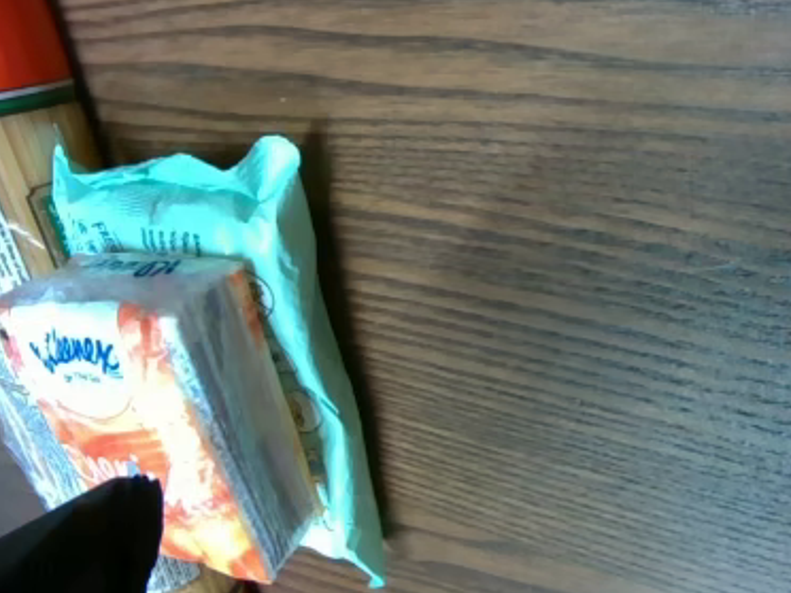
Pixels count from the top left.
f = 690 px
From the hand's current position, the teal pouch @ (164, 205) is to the left.
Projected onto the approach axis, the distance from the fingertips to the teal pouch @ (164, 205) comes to 74mm.
